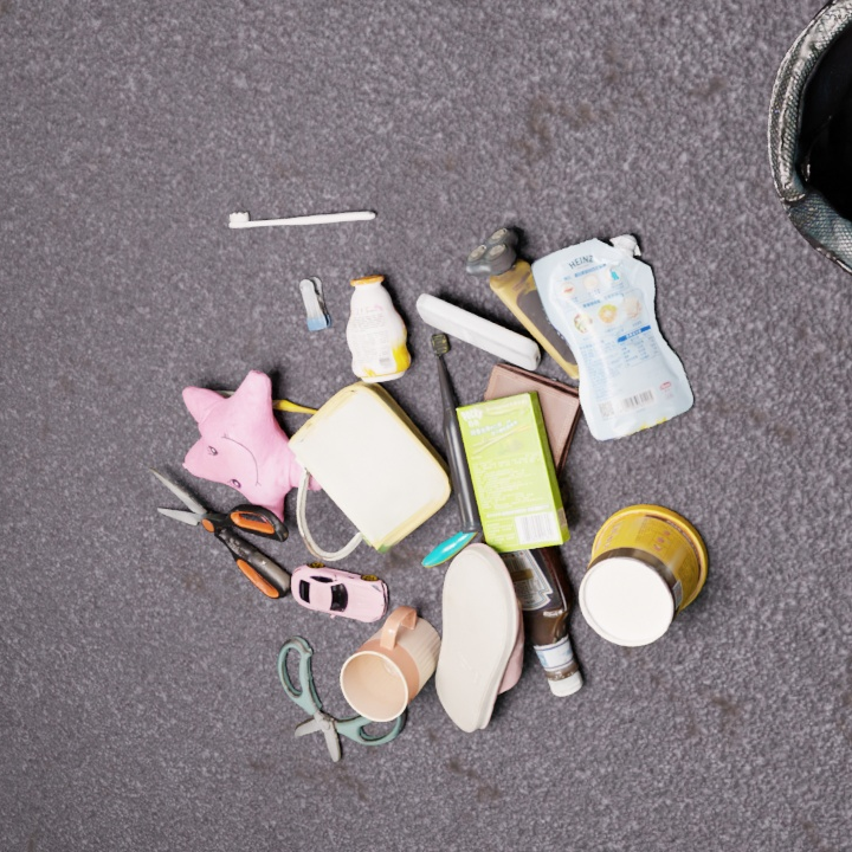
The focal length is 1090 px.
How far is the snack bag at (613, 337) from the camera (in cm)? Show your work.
Edges: (582, 241), (645, 429)
Physical span parallel to the image plane ~ 19.1 cm
Span in pixels = sqrt((645 - 582)**2 + (429 - 241)**2) = 198 px
Distance from the camera = focal length * physical span / span in pixels = 1090 * 19.1 / 198 = 105.1 cm
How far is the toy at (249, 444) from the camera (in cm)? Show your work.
Edges: (256, 370), (255, 504)
Physical span parallel to the image plane ~ 15.4 cm
Span in pixels = sqrt((256 - 255)**2 + (504 - 370)**2) = 134 px
Distance from the camera = focal length * physical span / span in pixels = 1090 * 15.4 / 134 = 125.3 cm
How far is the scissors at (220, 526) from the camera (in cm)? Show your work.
Edges: (150, 469), (290, 580)
Physical span parallel to the image plane ~ 21.3 cm
Span in pixels = sqrt((290 - 150)**2 + (580 - 469)**2) = 179 px
Distance from the camera = focal length * physical span / span in pixels = 1090 * 21.3 / 179 = 129.7 cm
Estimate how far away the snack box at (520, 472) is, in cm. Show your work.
Edges: (497, 398), (528, 549)
Physical span parallel to the image plane ~ 15.7 cm
Span in pixels = sqrt((528 - 497)**2 + (549 - 398)**2) = 154 px
Distance from the camera = focal length * physical span / span in pixels = 1090 * 15.7 / 154 = 111.1 cm
